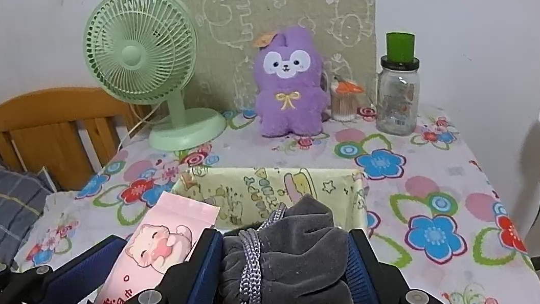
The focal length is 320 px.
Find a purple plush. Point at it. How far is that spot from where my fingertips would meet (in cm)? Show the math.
Where the fingertips would meet: pixel (285, 244), depth: about 12.9 cm
Purple plush: pixel (292, 101), depth: about 57.6 cm
Forward = object depth - fingertip depth = 57.6 - 12.9 = 44.7 cm
Right of the fingertips: about 1.6 cm
Down from the fingertips: about -14.0 cm
Total distance = sqrt(forward^2 + right^2 + down^2) = sqrt(44.7^2 + 1.6^2 + (-14.0)^2) = 46.9 cm
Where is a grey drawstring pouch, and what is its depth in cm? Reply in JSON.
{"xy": [300, 254], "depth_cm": 11.5}
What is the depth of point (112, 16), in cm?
43.0
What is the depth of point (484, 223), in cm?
35.2
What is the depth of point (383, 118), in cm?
56.5
